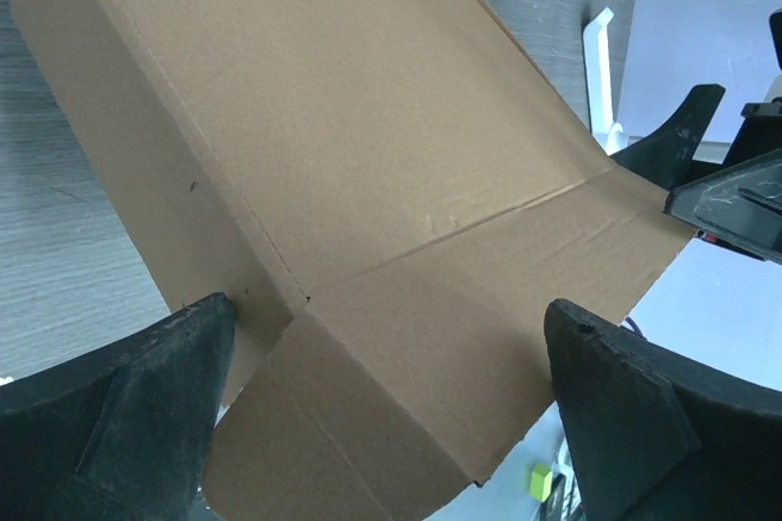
gripper pushed 70 millimeters where it points... still short of the plain brown corrugated cardboard box at [360, 175]? No.
How far do I need to slide sideways to line up with the plain brown corrugated cardboard box at [360, 175]? [millimetres] No need to be exact. Left by 9 millimeters.
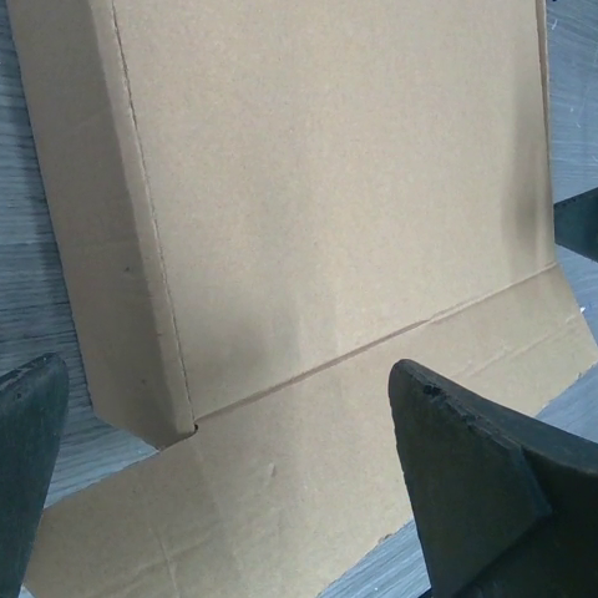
gripper pushed 200 millimeters where it points... still short of the plain brown corrugated cardboard box at [292, 146]? No.
How far do I need to slide sideways to line up with the plain brown corrugated cardboard box at [292, 146]? [millimetres] No need to be exact. Right by 21 millimeters.
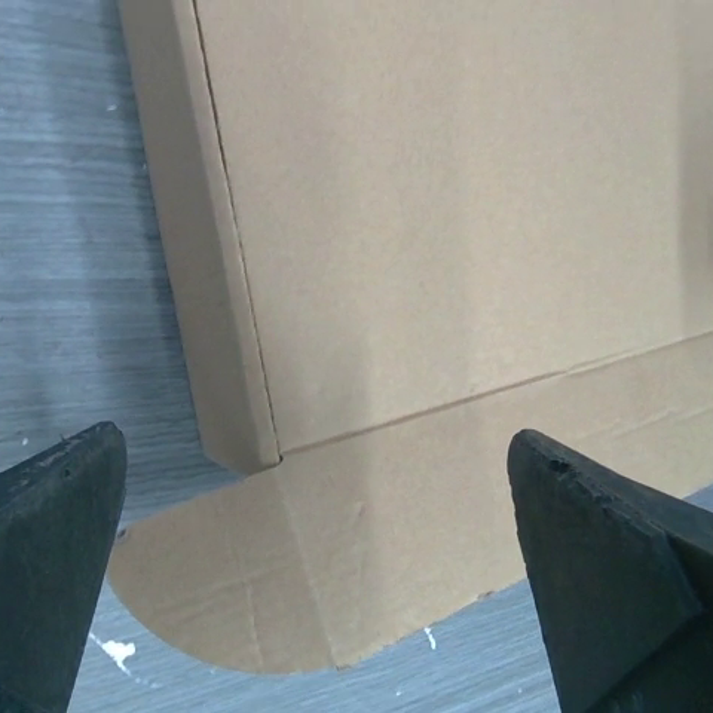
gripper pushed 170 millimeters where it points... still short of the plain brown corrugated cardboard box at [449, 170]? No.
How far do I need to slide sideways to line up with the plain brown corrugated cardboard box at [449, 170]? [millimetres] No need to be exact. Right by 44 millimeters.
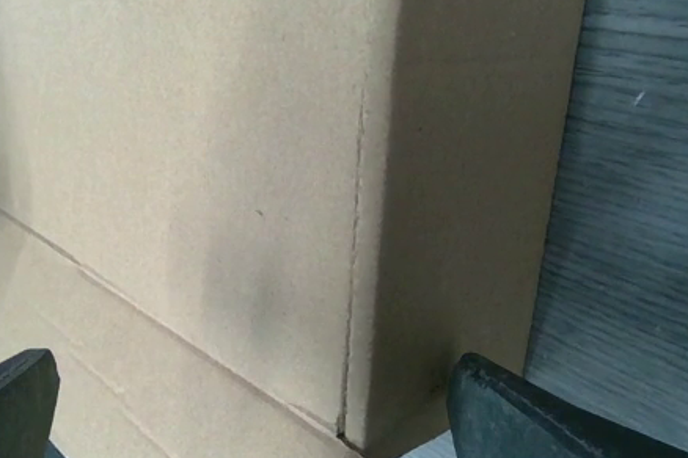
gripper pushed 95 millimeters where it points... still short of the plain brown corrugated cardboard box at [261, 74]? No.
How far do I need to slide sideways to line up with the plain brown corrugated cardboard box at [261, 74]? [millimetres] No need to be exact. Right by 3 millimeters.
